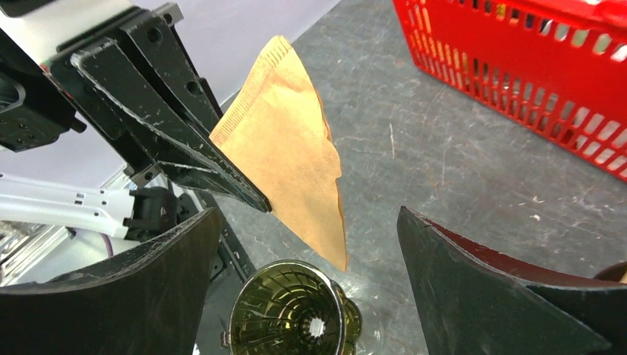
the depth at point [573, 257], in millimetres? 377mm
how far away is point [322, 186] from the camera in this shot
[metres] 0.155m
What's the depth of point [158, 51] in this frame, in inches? 6.7in
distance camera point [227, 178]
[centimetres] 18.8cm
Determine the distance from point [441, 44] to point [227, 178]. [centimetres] 40.1cm
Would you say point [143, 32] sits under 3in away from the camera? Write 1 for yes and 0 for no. 0
